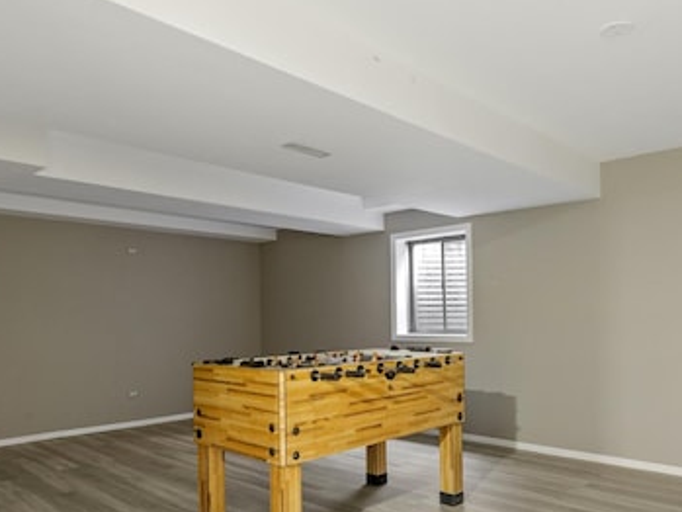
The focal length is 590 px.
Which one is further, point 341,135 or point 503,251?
point 503,251

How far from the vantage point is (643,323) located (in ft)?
15.4

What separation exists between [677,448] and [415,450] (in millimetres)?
2175

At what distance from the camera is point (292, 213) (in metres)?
5.78

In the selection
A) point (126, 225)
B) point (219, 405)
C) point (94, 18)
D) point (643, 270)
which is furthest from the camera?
point (126, 225)

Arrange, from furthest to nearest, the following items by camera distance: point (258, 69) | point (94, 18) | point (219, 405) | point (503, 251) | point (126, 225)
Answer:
1. point (126, 225)
2. point (503, 251)
3. point (219, 405)
4. point (258, 69)
5. point (94, 18)

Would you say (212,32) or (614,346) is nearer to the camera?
(212,32)

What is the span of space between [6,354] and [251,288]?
317 cm

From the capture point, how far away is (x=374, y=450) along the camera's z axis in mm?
4471

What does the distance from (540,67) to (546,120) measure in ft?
3.06

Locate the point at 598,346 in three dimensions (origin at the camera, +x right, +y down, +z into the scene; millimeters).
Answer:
(2193, 777, 4944)

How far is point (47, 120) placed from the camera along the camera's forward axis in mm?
3275

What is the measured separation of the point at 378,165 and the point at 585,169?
193 cm

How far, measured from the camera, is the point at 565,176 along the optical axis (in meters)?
4.50

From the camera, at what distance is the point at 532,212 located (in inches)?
215

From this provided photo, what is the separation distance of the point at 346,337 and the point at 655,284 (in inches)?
139

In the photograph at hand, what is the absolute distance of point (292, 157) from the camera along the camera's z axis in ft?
12.6

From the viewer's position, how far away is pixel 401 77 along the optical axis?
313 centimetres

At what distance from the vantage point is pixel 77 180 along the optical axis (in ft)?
14.1

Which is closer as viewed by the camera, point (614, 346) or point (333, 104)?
point (333, 104)

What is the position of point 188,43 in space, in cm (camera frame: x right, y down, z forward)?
(-58, -81, 230)

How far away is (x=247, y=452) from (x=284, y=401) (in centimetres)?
45

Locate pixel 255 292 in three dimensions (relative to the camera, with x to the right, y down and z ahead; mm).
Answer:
(-1212, 522, 8348)
